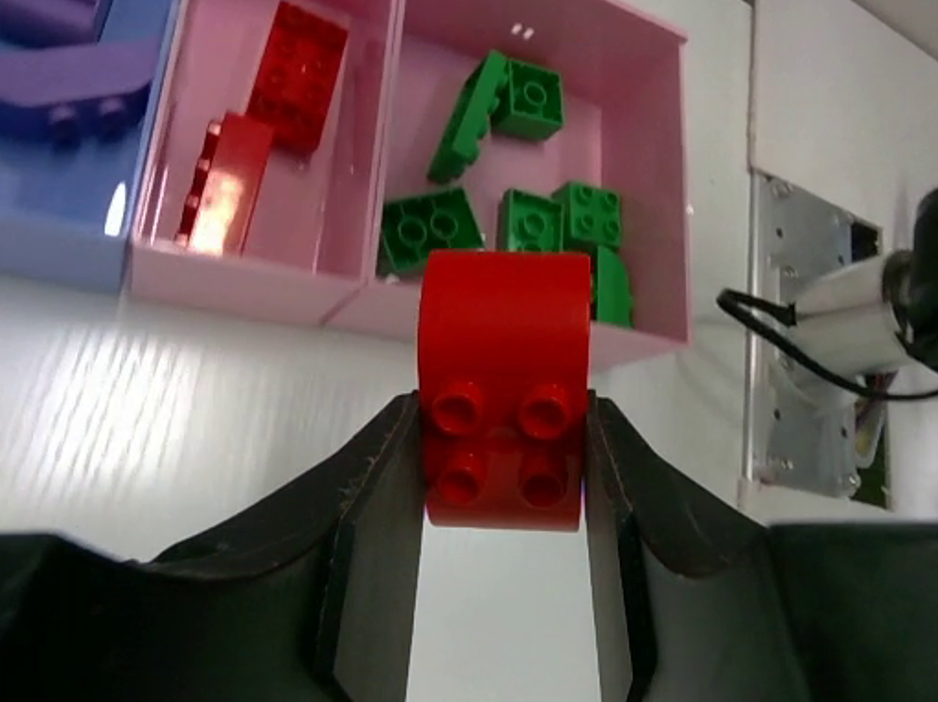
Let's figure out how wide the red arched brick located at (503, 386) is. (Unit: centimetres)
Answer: Something like 3.2 centimetres.
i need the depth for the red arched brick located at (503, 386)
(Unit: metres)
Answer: It's roughly 0.135 metres from the lens.
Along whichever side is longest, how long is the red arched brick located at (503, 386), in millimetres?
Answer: About 56 millimetres, I think.
